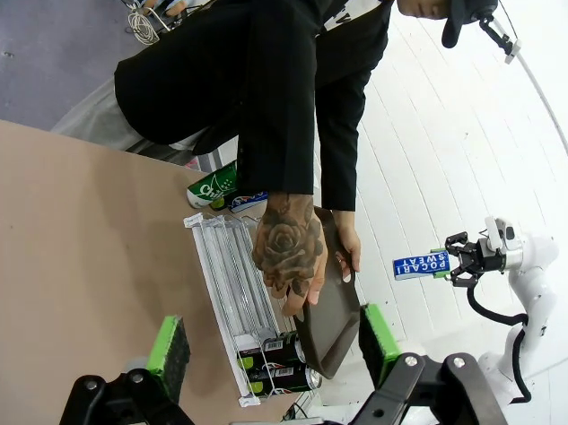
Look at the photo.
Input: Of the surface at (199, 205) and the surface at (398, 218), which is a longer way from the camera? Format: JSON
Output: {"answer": "surface at (398, 218)"}
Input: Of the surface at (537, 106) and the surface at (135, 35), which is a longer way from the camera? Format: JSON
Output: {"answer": "surface at (135, 35)"}
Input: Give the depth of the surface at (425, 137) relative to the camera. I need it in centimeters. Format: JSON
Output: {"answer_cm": 199}
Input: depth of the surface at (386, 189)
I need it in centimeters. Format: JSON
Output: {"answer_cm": 205}
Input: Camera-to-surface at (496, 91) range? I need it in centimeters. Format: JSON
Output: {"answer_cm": 182}
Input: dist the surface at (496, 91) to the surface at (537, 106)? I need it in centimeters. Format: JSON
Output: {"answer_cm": 33}
